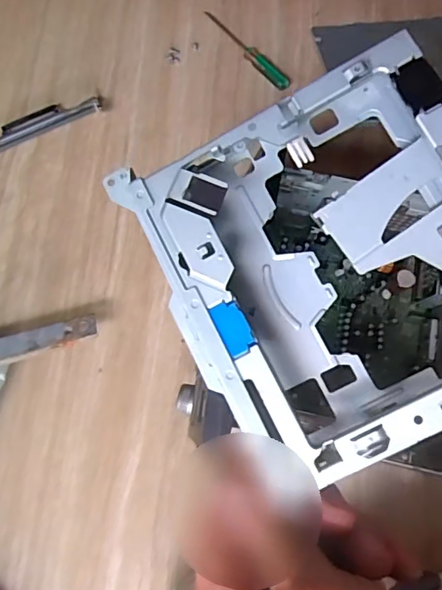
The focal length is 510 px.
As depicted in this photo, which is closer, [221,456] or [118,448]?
[221,456]

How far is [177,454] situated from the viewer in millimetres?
417

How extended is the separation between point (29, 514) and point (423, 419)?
34.2 cm

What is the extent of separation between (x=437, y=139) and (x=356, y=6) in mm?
413

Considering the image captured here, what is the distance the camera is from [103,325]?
0.443m

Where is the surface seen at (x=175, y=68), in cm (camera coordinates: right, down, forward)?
(-4.5, -22.5, 50.1)

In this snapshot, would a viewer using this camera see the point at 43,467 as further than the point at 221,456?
Yes

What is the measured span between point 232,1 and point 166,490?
472 mm

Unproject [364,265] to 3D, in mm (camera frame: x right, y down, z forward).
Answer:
(58, -12, 207)

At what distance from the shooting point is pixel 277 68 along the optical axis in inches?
19.34

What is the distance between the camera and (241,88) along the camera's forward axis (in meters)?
0.497

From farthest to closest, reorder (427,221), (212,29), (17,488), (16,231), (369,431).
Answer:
1. (212,29)
2. (16,231)
3. (17,488)
4. (427,221)
5. (369,431)

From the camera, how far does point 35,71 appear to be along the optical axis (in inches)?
19.40

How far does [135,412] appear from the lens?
42.5 cm

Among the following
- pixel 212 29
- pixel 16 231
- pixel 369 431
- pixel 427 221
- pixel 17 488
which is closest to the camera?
pixel 369 431

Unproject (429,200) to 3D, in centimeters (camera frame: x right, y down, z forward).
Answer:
(8.6, -3.9, 20.9)

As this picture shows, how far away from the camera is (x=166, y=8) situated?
0.517m

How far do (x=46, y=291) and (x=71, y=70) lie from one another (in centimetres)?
22.6

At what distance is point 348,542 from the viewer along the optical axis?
0.198 m

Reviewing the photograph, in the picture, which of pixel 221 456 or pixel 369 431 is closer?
pixel 369 431

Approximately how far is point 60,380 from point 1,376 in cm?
4.6

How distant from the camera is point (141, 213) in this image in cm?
20.6

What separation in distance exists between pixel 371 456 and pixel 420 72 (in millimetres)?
144
